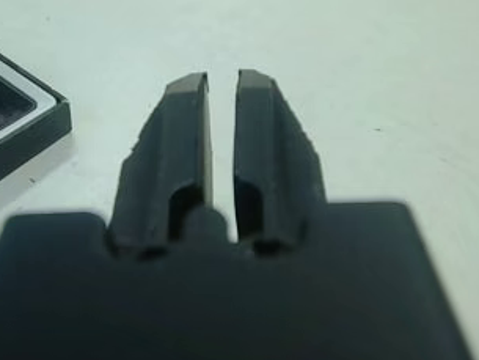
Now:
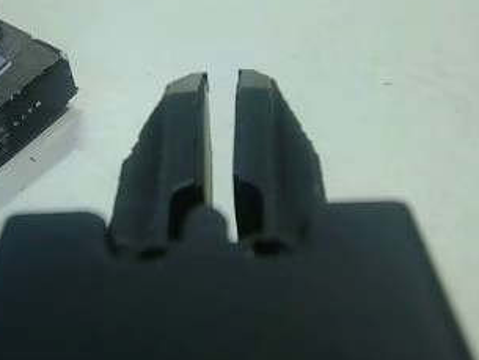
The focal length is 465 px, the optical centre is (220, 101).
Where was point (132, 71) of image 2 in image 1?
[139, 101]
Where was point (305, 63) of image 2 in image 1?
[306, 104]
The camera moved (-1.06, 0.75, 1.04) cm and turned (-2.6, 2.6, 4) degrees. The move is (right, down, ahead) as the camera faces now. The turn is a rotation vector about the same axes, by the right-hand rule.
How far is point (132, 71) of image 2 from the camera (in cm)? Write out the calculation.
In image 1: (139, 101)
Lens distortion: small
Corrected for the turn = (139, 101) rotated by (2.6, -2.6, -4) degrees = (116, 86)
Parallax in x = 116 - 132 = -16 px
Pixels from centre = 116 - 220 = -104 px
Depth = (focal length · move right - pixels from centre · move ahead) / parallax = (465 · (-1.06) - (-104) · 1.04) / (-16) = (-492.9 - (-108.16)) / (-16) = -384.74 / (-16) = 24.0 cm
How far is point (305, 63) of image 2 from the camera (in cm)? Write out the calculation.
In image 1: (306, 104)
Lens distortion: small
Corrected for the turn = (306, 104) rotated by (2.6, -2.6, -4) degrees = (284, 78)
Parallax in x = 284 - 305 = -21 px
Pixels from centre = 284 - 220 = 64 px
Depth = (focal length · move right - pixels from centre · move ahead) / parallax = (465 · (-1.06) - 64 · 1.04) / (-21) = (-492.9 - 66.56) / (-21) = -559.46 / (-21) = 26.6 cm
